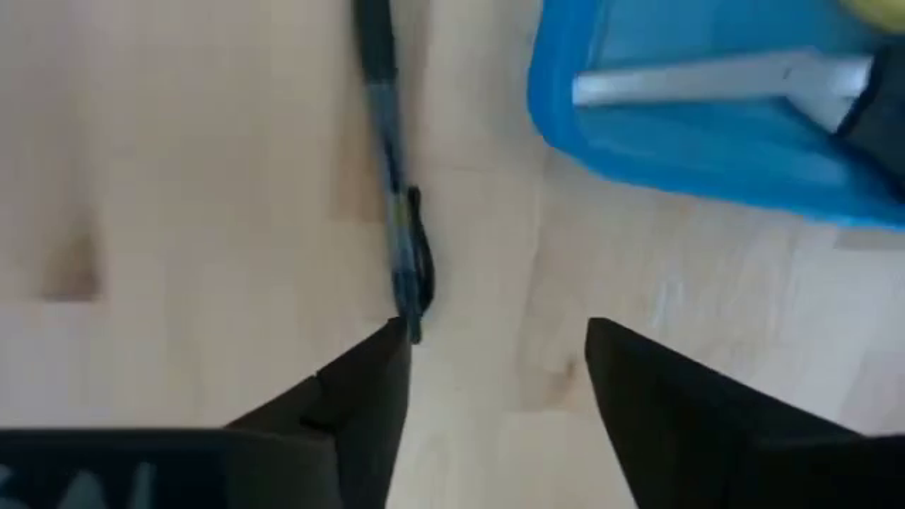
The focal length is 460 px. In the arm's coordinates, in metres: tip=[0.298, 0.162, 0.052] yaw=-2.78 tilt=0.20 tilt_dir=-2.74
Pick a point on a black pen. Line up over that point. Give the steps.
Black pen: at (392, 184)
Going straight down, the gripper lands at: (453, 254)
Offset right in the picture ≈ -0.020 m
Offset up in the picture ≈ 0.026 m
Picture right, in the arm's axes = (cos(yaw), sin(yaw)) = (cos(-2.78), sin(-2.78)) = (-0.935, -0.354)
Picture up, in the arm's axes = (-sin(yaw), cos(yaw)) = (0.354, -0.935)
Move = offset right · picture right + offset up · picture up = -0.020 · (-0.935, -0.354) + 0.026 · (0.354, -0.935) = (0.028, -0.017) m
Goal = tip + move = (0.298, 0.162) + (0.028, -0.017) = (0.326, 0.145) m
Distance to move = √(0.028² + (-0.017)²) = 0.033 m
Already lined up (within 0.02 m)? 0.033 ≥ 0.02, so no
